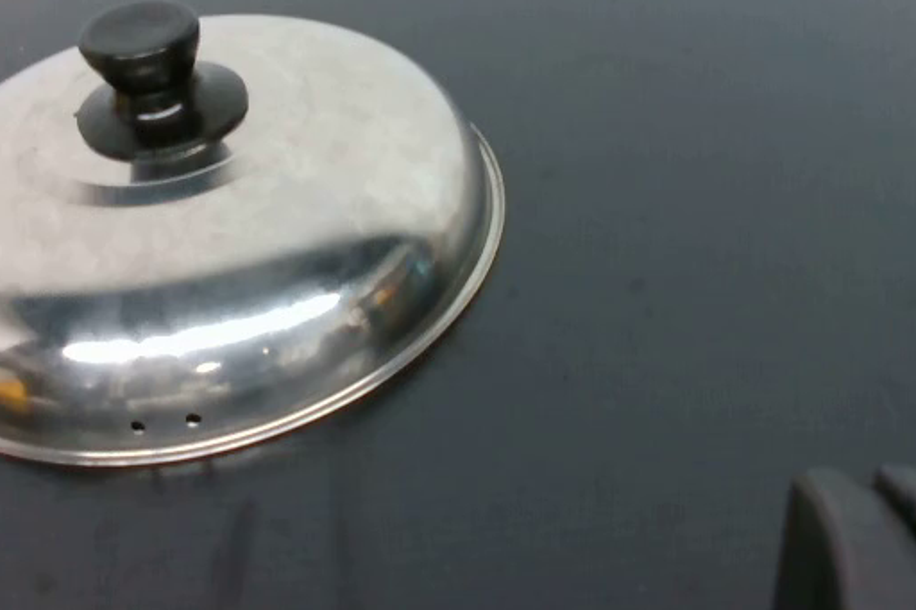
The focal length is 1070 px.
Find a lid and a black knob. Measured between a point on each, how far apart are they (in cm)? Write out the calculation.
Lid: at (161, 260), depth ≈ 28.9 cm
Black knob: at (142, 43), depth ≈ 30.5 cm
Gap in the image plane ≈ 6.2 cm
Depth gap = 30.5 − 28.9 = 1.6 cm
Total distance = √(gap in the image plane² + depth gap²) = √(6.2² + 1.6²) = 6.4 cm
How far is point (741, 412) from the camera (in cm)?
27.1
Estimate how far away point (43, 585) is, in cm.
24.9
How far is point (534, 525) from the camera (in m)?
0.252
